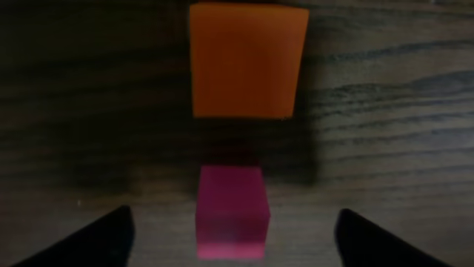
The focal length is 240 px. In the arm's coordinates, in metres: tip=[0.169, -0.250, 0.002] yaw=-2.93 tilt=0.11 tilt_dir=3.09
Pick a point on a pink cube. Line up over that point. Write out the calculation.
Pink cube: pixel (232, 211)
Spot straight below the gripper: (232, 223)
Gap right in the image: about 0.000 m
Gap up in the image: about 0.015 m
Image right, in the arm's axes = (cos(yaw), sin(yaw)) = (cos(-2.93), sin(-2.93)) = (-0.978, -0.210)
Image up, in the arm's axes = (-sin(yaw), cos(yaw)) = (0.210, -0.978)
Move = gap right * image right + gap up * image up = 0.000 * (-0.978, -0.210) + 0.015 * (0.210, -0.978) = (0.003, -0.015) m
New position = tip + move = (0.169, -0.250) + (0.003, -0.015) = (0.172, -0.265) m
Length of the move = sqrt(0.003^2 + (-0.015)^2) = 0.015 m
Lined up already (within 0.02 m)? 0.015 < 0.02, so yes
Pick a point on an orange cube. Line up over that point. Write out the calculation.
Orange cube: pixel (248, 60)
Spot straight below the gripper: (232, 223)
Gap right in the image: about 0.005 m
Gap up in the image: about 0.065 m
Image right, in the arm's axes = (cos(yaw), sin(yaw)) = (cos(-2.93), sin(-2.93)) = (-0.978, -0.210)
Image up, in the arm's axes = (-sin(yaw), cos(yaw)) = (0.210, -0.978)
Move = gap right * image right + gap up * image up = 0.005 * (-0.978, -0.210) + 0.065 * (0.210, -0.978) = (0.009, -0.065) m
New position = tip + move = (0.169, -0.250) + (0.009, -0.065) = (0.178, -0.315) m
Length of the move = sqrt(0.009^2 + (-0.065)^2) = 0.066 m
Lined up already (within 0.02 m)? 0.066 >= 0.02, so no
